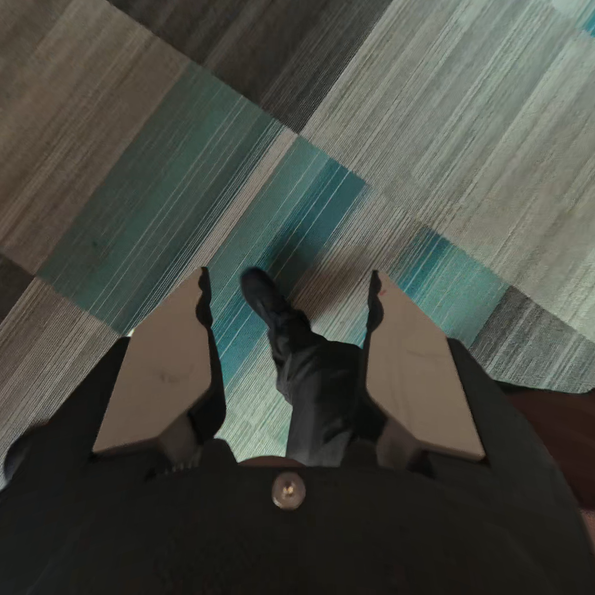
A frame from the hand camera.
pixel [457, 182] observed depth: 40 in
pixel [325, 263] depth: 39 in
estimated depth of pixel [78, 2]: 37 in
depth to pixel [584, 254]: 41 in
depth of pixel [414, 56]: 40 in
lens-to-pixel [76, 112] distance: 37 in
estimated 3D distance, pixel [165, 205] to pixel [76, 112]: 18 in
